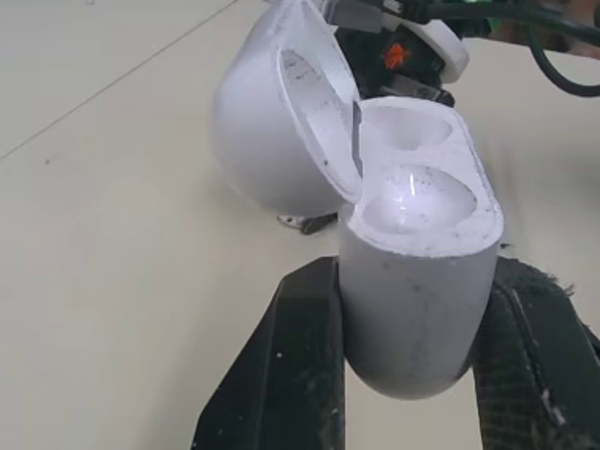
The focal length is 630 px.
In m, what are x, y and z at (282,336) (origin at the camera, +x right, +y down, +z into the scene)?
(-0.002, 0.012, 0.070)

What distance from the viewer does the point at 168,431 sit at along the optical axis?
0.655 ft

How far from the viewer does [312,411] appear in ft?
0.206

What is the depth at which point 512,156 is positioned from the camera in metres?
0.398

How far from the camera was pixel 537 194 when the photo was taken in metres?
0.356

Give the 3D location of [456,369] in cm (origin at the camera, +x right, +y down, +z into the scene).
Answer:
(2.0, 1.9, 8.1)

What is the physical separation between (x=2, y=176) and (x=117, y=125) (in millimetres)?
78

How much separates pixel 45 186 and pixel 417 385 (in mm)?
274

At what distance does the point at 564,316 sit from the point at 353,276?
0.025m

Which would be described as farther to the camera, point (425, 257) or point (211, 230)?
point (211, 230)

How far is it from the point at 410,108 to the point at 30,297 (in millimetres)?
196

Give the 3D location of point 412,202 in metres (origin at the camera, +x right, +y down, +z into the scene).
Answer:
(0.014, -0.003, 0.079)

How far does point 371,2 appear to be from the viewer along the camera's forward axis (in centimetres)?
26.9

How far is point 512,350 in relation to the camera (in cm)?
6.8

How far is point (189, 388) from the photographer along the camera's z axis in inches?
8.44

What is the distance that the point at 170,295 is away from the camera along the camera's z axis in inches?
9.96

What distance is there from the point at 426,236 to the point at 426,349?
15 mm

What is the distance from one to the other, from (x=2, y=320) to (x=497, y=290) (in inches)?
8.21

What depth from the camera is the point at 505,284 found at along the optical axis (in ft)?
0.248

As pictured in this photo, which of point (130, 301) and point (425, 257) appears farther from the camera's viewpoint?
point (130, 301)
